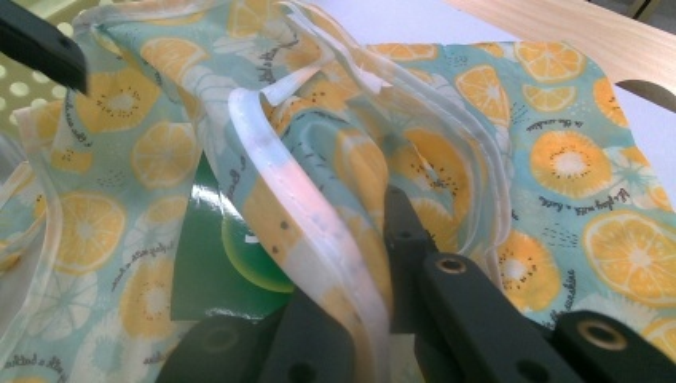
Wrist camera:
Compared with the spot at pixel column 185, row 278, is the spot at pixel column 606, row 91 farther from the camera? Reply YES or NO.
YES
The green box located at column 216, row 270 or the spot at pixel column 539, row 130, farther from camera?
spot at pixel column 539, row 130
Q: distance between the spot at pixel column 539, row 130 and the green box located at column 216, row 270? (Unit: centimeters)
21.3
distance camera the spot at pixel column 509, row 264
(Unit: centimeters)
18.6
what is the distance from camera to the spot at pixel column 418, row 63 minus the distance to the spot at pixel column 305, row 31
(Unit: centimeters)
5.3
At what distance from the camera does the spot at pixel column 628, row 56 appear? (Unit: centimeters)
27.7
